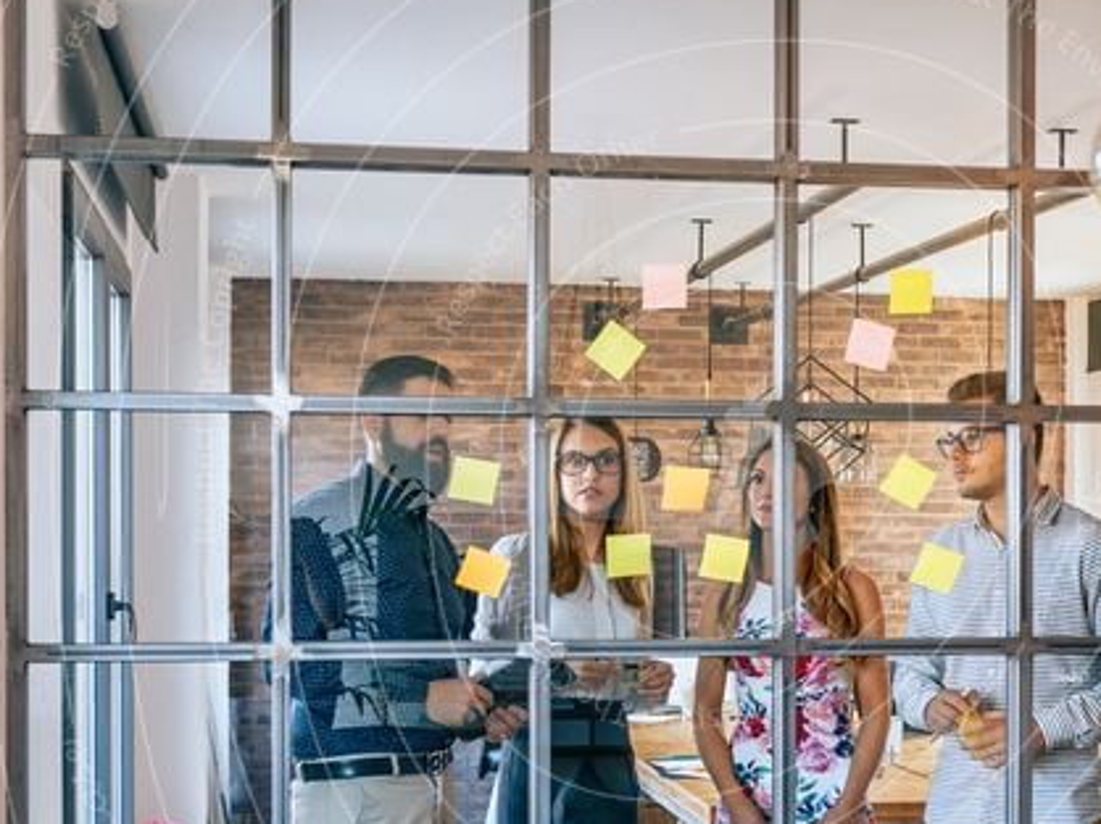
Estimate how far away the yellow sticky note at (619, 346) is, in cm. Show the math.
Edges: (632, 330), (599, 371)
True size: about 7.3 cm
Apparent size = sqrt((632 - 599)^2 + (371 - 330)^2) = 53 px
Focal length: about 1860 px
Distance from the camera = focal length * true size / apparent size = 1860 * 7.3 / 53 = 256.2 cm
